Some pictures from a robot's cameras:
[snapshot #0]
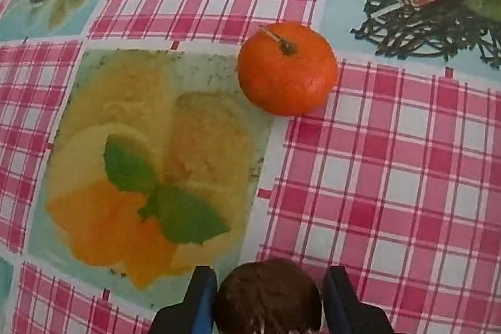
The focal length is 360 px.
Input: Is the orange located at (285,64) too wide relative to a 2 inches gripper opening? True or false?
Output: false
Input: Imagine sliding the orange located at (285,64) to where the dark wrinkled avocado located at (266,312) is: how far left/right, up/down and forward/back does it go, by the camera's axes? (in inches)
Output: left: 0 inches, down: 3 inches, back: 1 inch
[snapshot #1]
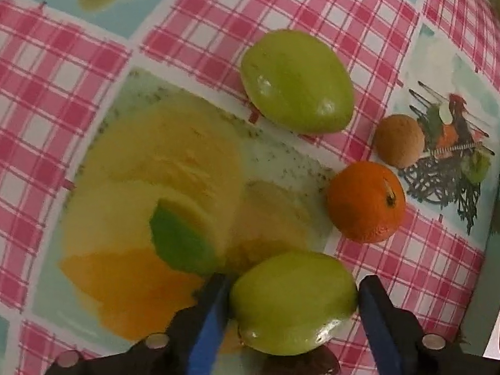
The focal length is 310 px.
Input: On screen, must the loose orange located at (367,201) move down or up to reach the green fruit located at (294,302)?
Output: down
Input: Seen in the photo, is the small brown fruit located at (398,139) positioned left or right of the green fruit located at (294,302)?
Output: right
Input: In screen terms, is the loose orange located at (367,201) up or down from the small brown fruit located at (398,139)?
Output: down
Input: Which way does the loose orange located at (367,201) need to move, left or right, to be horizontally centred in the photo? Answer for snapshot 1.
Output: left
